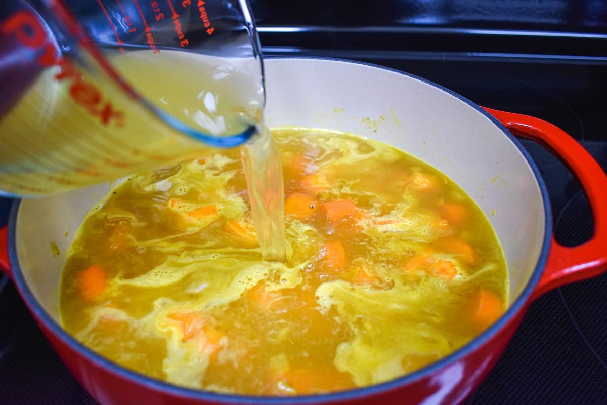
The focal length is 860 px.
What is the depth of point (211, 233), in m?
0.455
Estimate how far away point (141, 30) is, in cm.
42.7
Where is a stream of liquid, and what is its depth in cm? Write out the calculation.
Position in the image: (266, 192)
Opposite edges: (257, 124), (274, 259)
Size in the image = sqrt((274 - 257)^2 + (259 - 124)^2) = 136 px
Physical size: about 7.0 cm
Distance = focal length * physical size / size in the image = 860 * 7.0 / 136 = 44.3 cm
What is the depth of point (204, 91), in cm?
41.7
